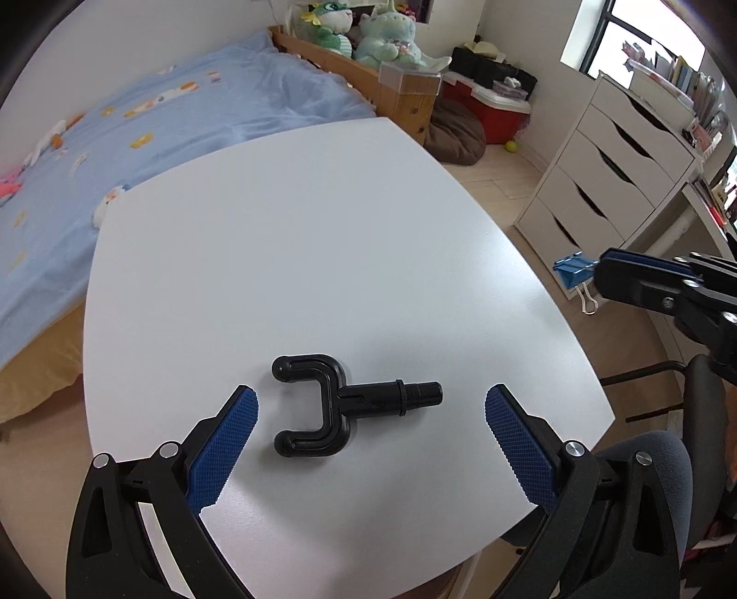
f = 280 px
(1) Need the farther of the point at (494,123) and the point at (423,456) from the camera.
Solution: The point at (494,123).
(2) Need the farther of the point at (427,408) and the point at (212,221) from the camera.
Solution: The point at (212,221).
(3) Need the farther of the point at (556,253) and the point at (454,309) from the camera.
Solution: The point at (556,253).
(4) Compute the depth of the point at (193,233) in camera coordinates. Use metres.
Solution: 0.178 metres.
